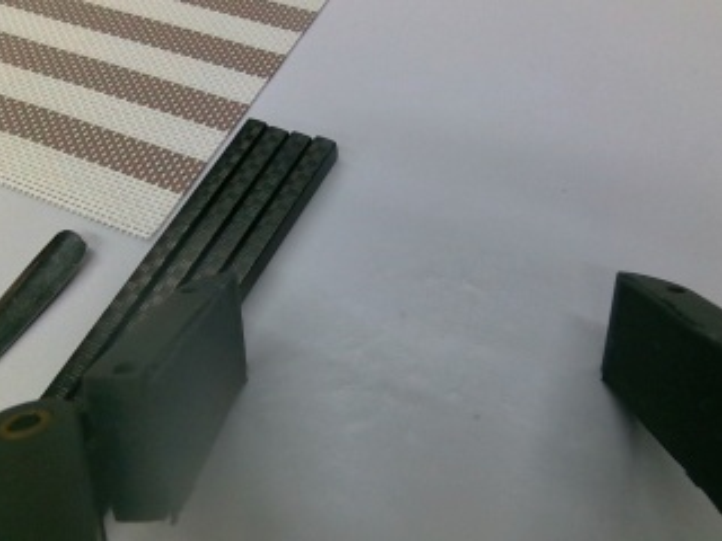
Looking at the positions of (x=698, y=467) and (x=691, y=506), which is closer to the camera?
(x=698, y=467)

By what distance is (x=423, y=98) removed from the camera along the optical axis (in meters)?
0.141

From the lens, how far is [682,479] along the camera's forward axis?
9.0 centimetres

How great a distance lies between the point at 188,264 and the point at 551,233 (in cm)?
8.6

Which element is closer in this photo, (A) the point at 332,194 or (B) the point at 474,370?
(B) the point at 474,370

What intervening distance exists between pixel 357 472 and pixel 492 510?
0.026 m

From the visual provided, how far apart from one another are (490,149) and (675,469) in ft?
0.279

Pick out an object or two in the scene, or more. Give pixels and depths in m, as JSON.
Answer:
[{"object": "chopsticks", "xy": [231, 213], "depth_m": 0.117}]

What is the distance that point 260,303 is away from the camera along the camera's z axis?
111mm

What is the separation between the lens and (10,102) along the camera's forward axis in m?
0.144

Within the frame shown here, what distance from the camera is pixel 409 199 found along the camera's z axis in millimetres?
124

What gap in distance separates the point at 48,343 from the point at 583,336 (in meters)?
0.117

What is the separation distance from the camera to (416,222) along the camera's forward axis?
0.395 ft

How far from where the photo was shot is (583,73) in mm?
144

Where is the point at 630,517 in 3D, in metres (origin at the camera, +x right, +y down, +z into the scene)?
(0.050, 0.046, 0.088)

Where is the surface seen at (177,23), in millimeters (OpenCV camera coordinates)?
(-59, -80, 159)

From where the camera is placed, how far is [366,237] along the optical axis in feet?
0.389

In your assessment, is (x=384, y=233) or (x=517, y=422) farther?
(x=384, y=233)
